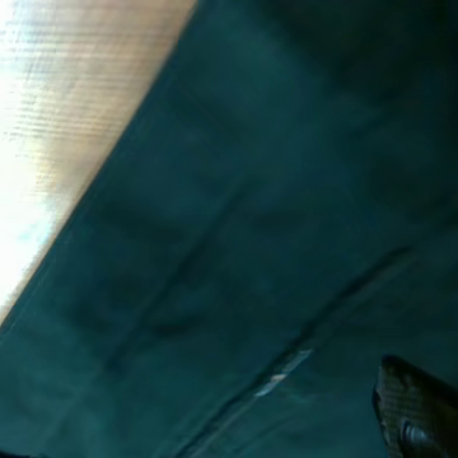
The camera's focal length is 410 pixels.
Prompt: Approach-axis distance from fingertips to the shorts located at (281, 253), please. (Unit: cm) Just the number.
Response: 4.8

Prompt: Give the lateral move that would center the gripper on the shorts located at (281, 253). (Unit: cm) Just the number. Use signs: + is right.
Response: +3.5

